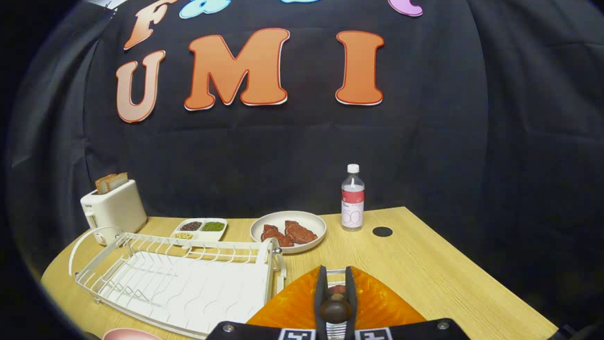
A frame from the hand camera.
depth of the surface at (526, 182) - 43.5 centimetres
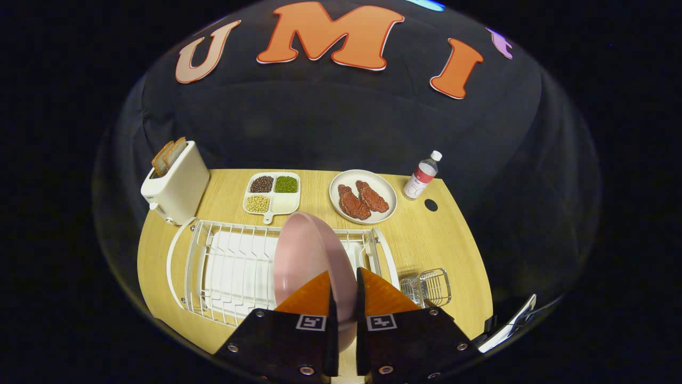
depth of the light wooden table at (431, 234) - 44.3 centimetres
